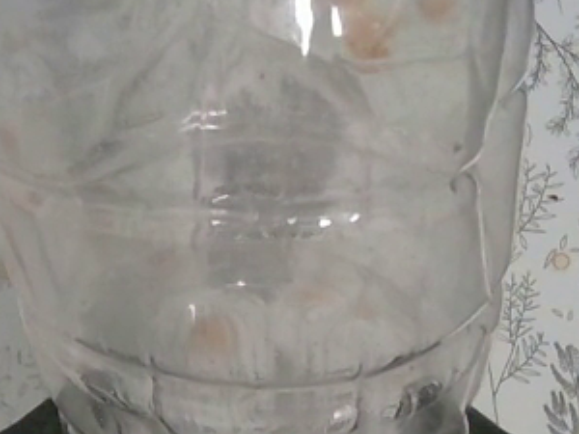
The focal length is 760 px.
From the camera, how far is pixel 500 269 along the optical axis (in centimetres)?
37.1

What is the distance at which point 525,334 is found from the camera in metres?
0.36

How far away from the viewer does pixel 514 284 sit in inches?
14.43

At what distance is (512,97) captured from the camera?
0.39 m

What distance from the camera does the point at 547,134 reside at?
37.7 cm

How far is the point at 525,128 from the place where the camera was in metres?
0.38

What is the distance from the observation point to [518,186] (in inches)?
14.79

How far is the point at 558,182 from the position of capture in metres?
0.37

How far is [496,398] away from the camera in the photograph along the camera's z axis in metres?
0.36
